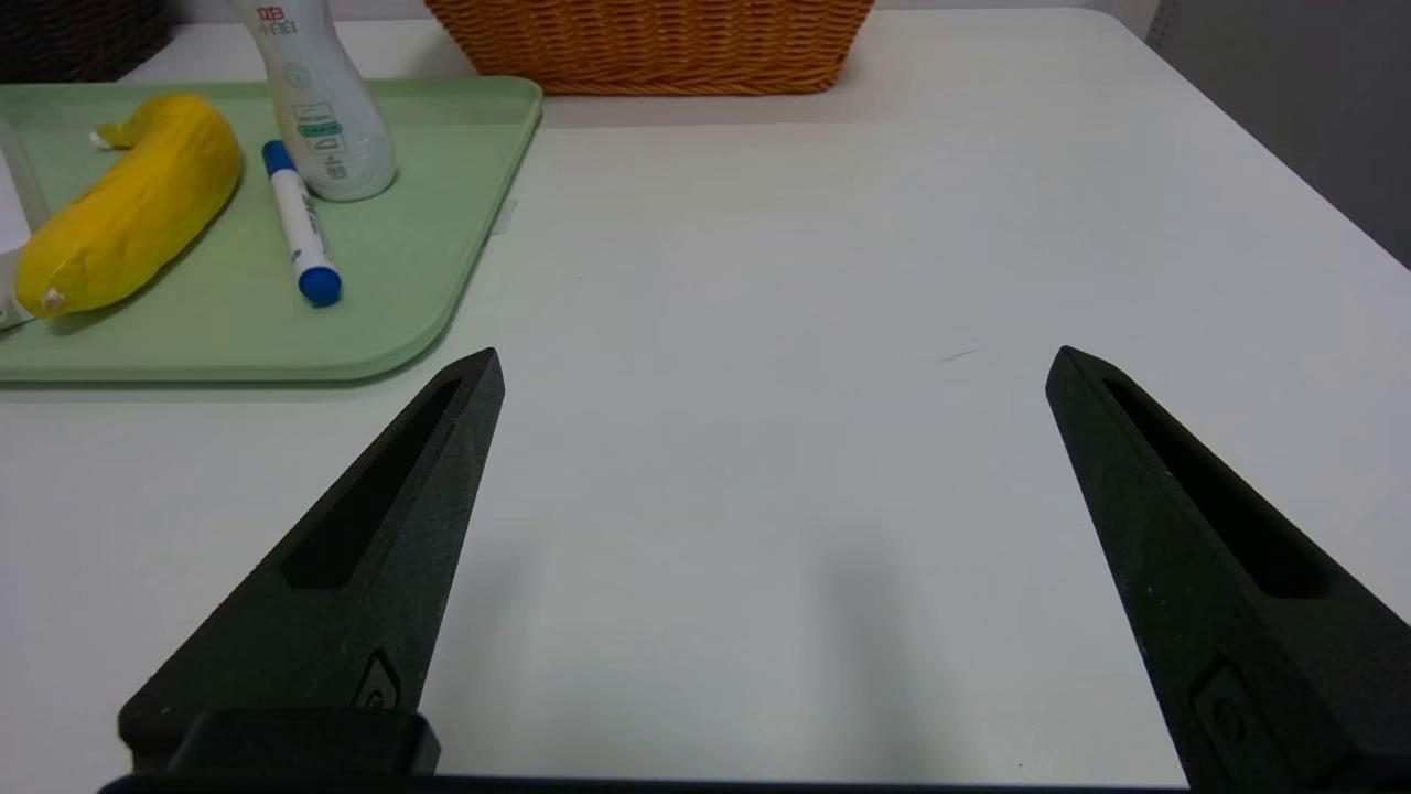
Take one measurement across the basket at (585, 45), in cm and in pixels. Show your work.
Actual size: about 23.2 cm
Opposite edges: (460, 47), (850, 47)
Size in pixels = 850 - 460 = 390 px
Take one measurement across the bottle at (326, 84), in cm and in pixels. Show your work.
Actual size: about 4.0 cm
Opposite edges: (275, 109), (356, 71)
Size in pixels = sqrt((356 - 275)^2 + (109 - 71)^2) = 89 px
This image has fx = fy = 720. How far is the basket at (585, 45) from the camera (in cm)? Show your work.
Distance from the camera = focal length * actual size / size in pixels = 720 * 23.2 / 390 = 42.8 cm
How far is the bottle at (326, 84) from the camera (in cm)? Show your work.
Distance from the camera = focal length * actual size / size in pixels = 720 * 4.0 / 89 = 32.4 cm
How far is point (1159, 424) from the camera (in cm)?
9.6
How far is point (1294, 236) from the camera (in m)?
0.322
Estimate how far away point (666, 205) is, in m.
0.353
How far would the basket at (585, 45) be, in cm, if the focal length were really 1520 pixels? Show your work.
Distance from the camera = focal length * actual size / size in pixels = 1520 * 23.2 / 390 = 90.4 cm
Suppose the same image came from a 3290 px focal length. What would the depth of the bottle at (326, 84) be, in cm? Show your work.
Distance from the camera = focal length * actual size / size in pixels = 3290 * 4.0 / 89 = 147.9 cm
